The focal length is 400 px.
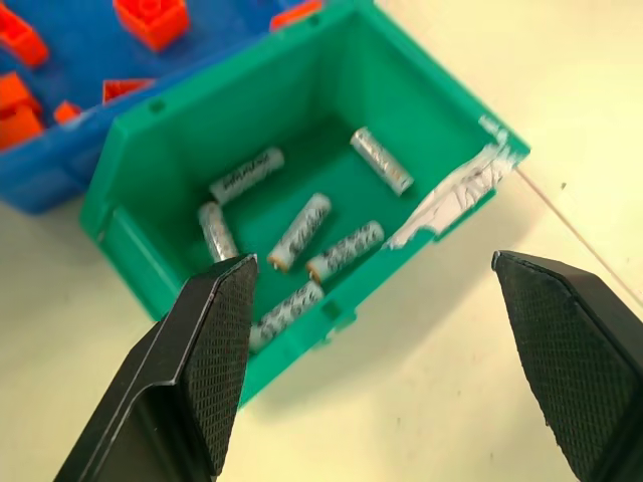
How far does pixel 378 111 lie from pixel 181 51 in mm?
141

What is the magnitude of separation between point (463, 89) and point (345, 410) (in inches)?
6.78

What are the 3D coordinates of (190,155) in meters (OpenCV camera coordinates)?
(-0.063, -0.043, 0.197)

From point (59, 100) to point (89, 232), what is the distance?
0.107 m

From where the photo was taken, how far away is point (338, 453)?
0.194m

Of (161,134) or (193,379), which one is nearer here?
(193,379)

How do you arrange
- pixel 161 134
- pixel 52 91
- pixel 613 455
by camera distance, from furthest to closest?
1. pixel 52 91
2. pixel 161 134
3. pixel 613 455

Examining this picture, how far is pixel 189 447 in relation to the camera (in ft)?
0.205

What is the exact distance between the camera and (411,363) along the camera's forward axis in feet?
0.699

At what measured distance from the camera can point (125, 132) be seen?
6.26 inches

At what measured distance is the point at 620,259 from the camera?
259mm

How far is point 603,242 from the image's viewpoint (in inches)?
10.31

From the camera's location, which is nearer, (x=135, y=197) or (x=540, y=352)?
(x=540, y=352)

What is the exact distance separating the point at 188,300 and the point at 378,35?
0.622 ft

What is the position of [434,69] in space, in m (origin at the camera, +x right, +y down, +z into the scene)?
(0.060, -0.087, 0.200)

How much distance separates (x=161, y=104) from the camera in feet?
0.552

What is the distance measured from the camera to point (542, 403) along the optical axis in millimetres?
80
